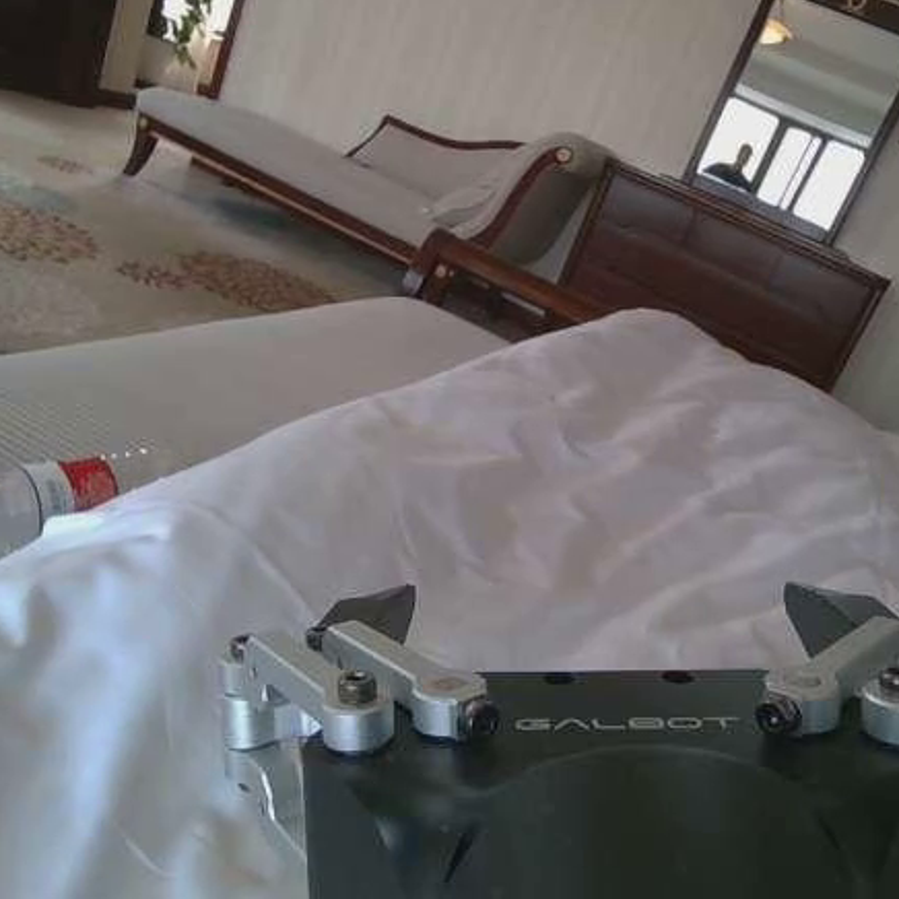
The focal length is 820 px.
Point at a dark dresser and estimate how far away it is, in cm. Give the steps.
Pixel: (658, 244)
Endpoints: (585, 221), (861, 331)
Span in pixels = √((861 − 585)² + (331 − 221)²) = 297 px
Actual span ≈ 110.2 cm
Depth = focal length × actual span ÷ span in pixels = 820 × 110.2 ÷ 297 = 304.3 cm
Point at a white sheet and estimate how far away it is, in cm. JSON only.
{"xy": [607, 491], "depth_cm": 69.6}
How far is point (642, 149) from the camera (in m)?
3.458
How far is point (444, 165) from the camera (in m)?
3.565
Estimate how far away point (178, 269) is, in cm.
257.9
